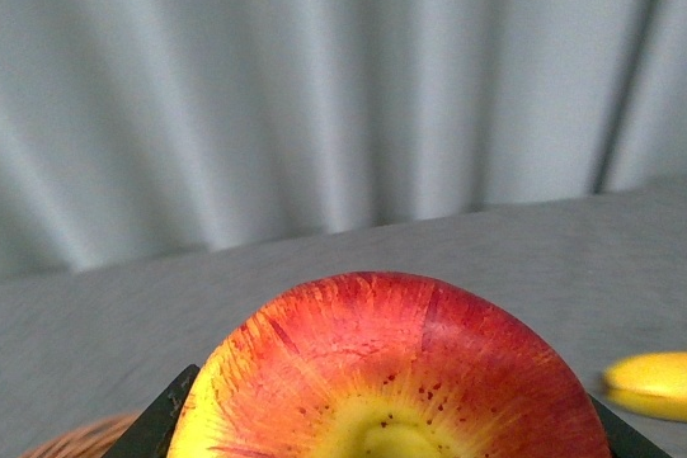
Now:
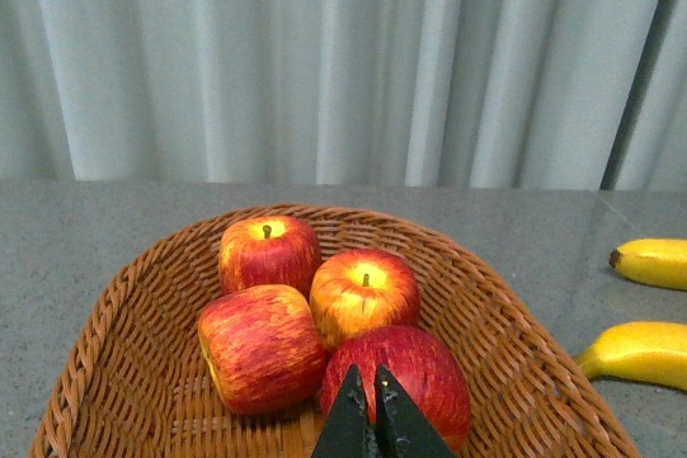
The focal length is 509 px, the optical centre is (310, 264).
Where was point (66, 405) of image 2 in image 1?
out of view
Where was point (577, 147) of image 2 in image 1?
[552, 151]
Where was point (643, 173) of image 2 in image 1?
[645, 168]
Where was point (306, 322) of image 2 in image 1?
out of view
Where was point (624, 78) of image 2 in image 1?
[610, 57]
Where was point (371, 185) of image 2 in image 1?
[287, 237]
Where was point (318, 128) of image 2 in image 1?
[199, 182]
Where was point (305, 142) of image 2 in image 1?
[190, 197]
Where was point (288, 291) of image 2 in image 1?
out of view
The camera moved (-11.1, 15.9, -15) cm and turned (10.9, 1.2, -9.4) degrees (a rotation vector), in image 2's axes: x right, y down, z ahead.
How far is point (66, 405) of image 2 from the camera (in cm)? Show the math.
In image 1: out of view, so can't triangulate
Estimated depth ≈ 22.5 cm
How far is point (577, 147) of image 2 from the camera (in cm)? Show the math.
In image 1: (552, 151)
Lens distortion: small
Corrected for the turn = (552, 151) rotated by (-10.9, -1.2, 9.4) degrees = (542, 289)
Shift in y = 289 - 147 = 142 px
Pixels from centre = 289 - 264 = 25 px
Depth = (focal length * move down - pixels from centre * move ahead) / shift = (509 * 15.9 - 25 * (-15)) / 142 = (8093.1 - (-375)) / 142 = 8468.1 / 142 = 59.6 cm
